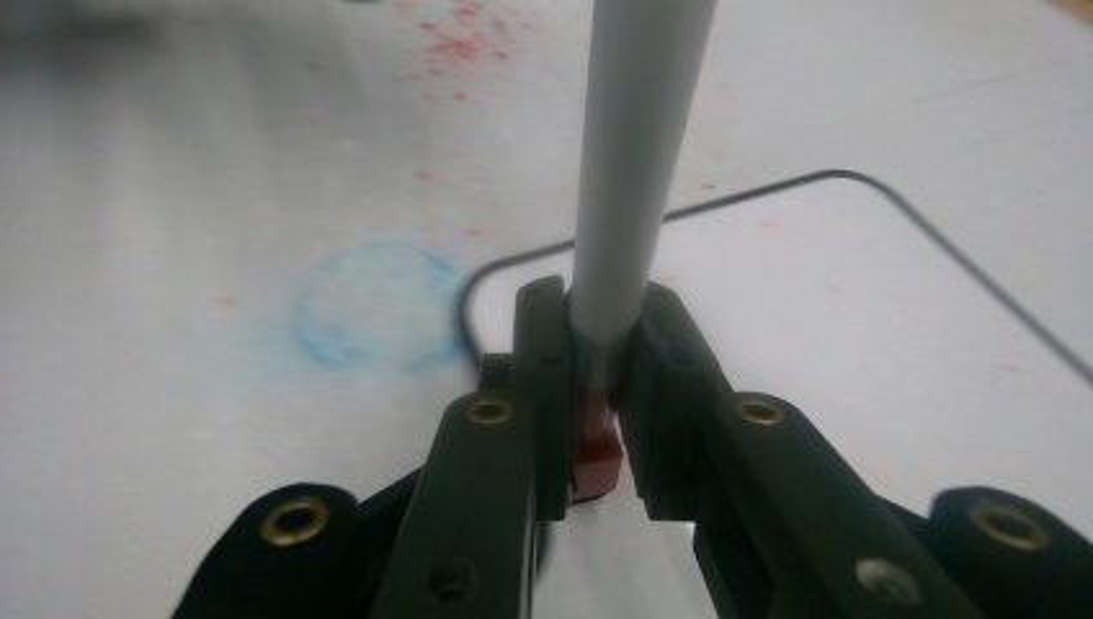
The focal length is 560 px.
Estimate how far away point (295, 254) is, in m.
0.161
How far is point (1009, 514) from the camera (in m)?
0.056
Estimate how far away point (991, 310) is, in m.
0.168
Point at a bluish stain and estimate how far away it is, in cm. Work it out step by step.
Pixel: (375, 310)
Opposite edges: (295, 308), (452, 308)
Size in pixels = 452 - 295 = 157 px
True size ≈ 4.2 cm
Distance from the camera = focal length * true size / size in pixels = 560 * 4.2 / 157 = 15.0 cm
